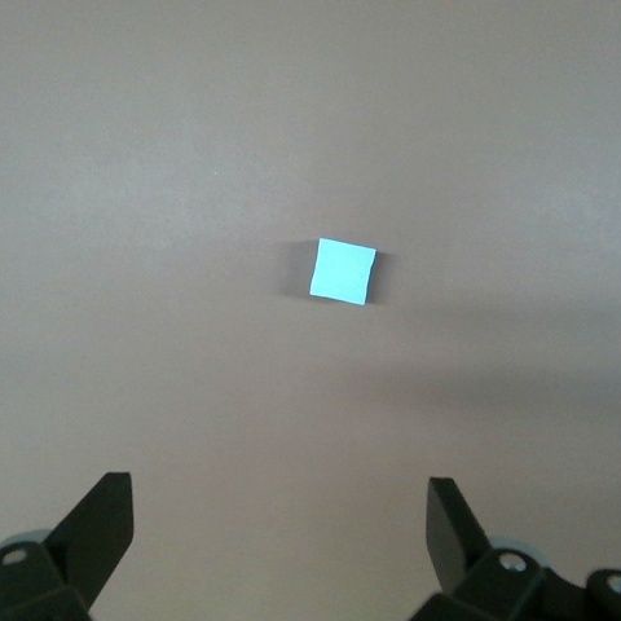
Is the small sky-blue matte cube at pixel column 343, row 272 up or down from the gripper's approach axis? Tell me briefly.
The gripper should go up.

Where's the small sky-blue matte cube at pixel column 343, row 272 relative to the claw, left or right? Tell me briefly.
Confirmed: right.

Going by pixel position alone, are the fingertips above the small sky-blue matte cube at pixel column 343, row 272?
No.

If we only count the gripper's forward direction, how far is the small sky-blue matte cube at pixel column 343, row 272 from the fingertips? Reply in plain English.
The small sky-blue matte cube at pixel column 343, row 272: 37.0 cm.

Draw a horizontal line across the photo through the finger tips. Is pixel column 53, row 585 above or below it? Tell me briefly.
In the photo, pixel column 53, row 585 is below the finger tips.

